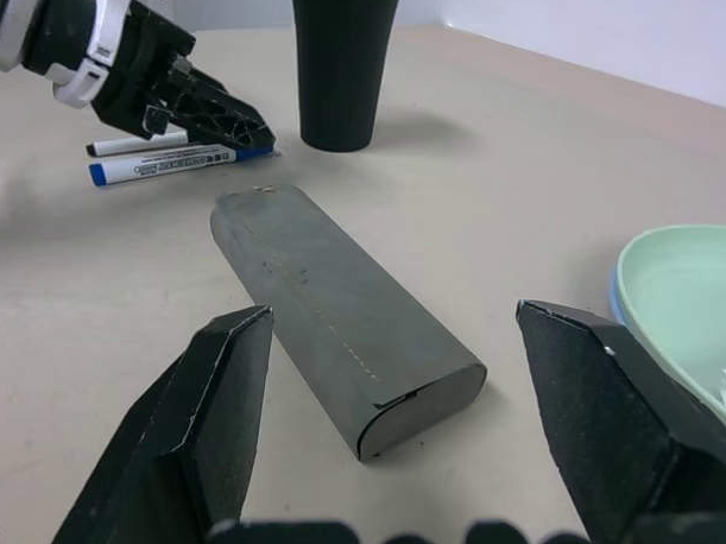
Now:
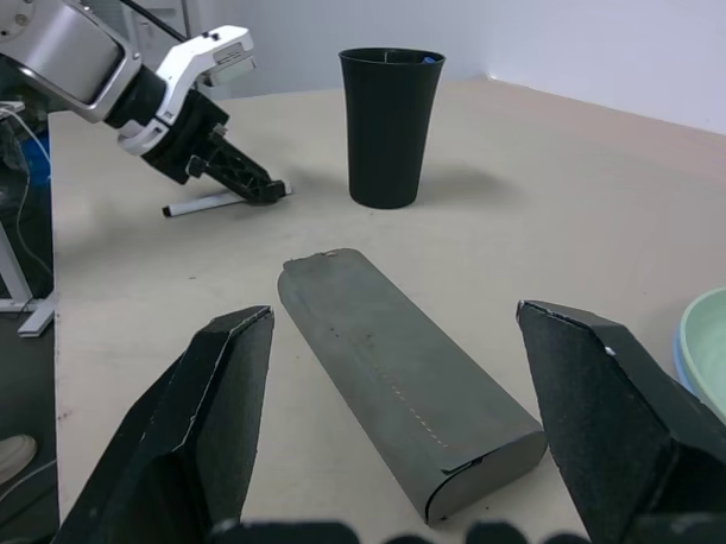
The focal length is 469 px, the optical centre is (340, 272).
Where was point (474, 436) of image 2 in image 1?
[409, 369]
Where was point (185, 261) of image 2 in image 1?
[112, 199]
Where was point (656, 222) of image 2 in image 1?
[602, 170]
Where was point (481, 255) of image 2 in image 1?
[429, 198]
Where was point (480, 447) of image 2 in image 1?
[414, 380]
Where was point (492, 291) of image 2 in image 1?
[438, 232]
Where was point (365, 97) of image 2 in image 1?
[310, 25]
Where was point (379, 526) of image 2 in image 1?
[309, 464]
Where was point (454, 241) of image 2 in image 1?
[402, 183]
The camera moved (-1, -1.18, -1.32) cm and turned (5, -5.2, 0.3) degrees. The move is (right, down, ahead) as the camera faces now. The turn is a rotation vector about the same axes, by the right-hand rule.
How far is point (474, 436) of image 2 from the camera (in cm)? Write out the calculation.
In image 1: (409, 369)
Lens distortion: small
With the camera's turn undone = (409, 369) rotated by (-5, 5.2, -0.3) degrees = (456, 414)
Parallax in y = 414 - 436 = -22 px
Pixels from centre = 414 - 272 = 142 px
Depth = (focal length * move down - pixels from centre * move ahead) / parallax = (469 * (-1.18) - 142 * (-1.32)) / (-22) = (-553.42 - (-187.44)) / (-22) = -365.98 / (-22) = 16.6 cm
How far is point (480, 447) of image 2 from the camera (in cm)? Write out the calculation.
In image 1: (414, 380)
Lens distortion: small
With the camera's turn undone = (414, 380) rotated by (-5, 5.2, -0.3) degrees = (462, 426)
Parallax in y = 426 - 447 = -21 px
Pixels from centre = 426 - 272 = 154 px
Depth = (focal length * move down - pixels from centre * move ahead) / parallax = (469 * (-1.18) - 154 * (-1.32)) / (-21) = (-553.42 - (-203.28)) / (-21) = -350.14 / (-21) = 16.7 cm
